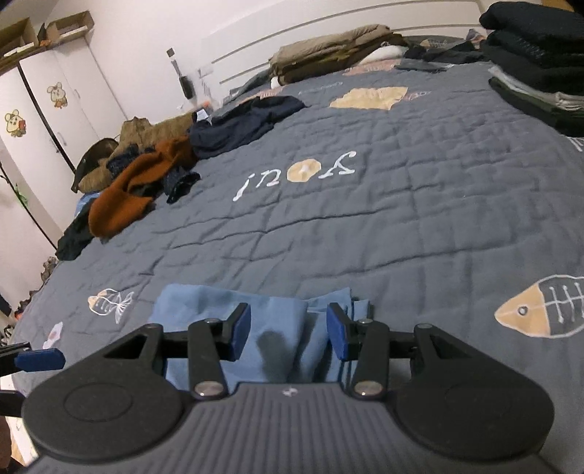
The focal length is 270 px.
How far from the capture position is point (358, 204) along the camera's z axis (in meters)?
0.306

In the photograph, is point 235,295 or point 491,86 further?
point 491,86

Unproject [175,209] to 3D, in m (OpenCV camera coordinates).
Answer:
(-0.224, -0.071, 0.496)

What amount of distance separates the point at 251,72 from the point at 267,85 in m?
0.290

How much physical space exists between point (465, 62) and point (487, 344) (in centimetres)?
104.2

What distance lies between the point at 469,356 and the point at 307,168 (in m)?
0.383

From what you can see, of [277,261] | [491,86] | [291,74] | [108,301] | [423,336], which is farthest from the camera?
[291,74]

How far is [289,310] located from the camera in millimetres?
187

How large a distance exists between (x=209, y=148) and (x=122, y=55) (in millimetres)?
1999

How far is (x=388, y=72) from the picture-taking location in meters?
0.794

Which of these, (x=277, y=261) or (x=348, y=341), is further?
(x=277, y=261)

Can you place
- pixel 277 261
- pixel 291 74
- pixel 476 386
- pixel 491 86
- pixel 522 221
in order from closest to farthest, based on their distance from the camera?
pixel 476 386
pixel 522 221
pixel 277 261
pixel 491 86
pixel 291 74

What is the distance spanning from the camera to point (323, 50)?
3.328 ft

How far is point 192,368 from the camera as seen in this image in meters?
0.062

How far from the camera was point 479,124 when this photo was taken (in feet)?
1.082

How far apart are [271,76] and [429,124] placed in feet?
3.813

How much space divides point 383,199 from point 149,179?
21.74 inches

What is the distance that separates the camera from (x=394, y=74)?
744 mm

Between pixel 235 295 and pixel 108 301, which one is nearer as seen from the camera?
pixel 235 295

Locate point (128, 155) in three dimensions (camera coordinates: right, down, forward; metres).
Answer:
(-0.490, -0.274, 0.685)

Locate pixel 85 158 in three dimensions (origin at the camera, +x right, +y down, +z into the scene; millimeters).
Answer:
(-867, -370, 865)

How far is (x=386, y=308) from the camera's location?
199mm

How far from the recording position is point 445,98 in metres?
0.461
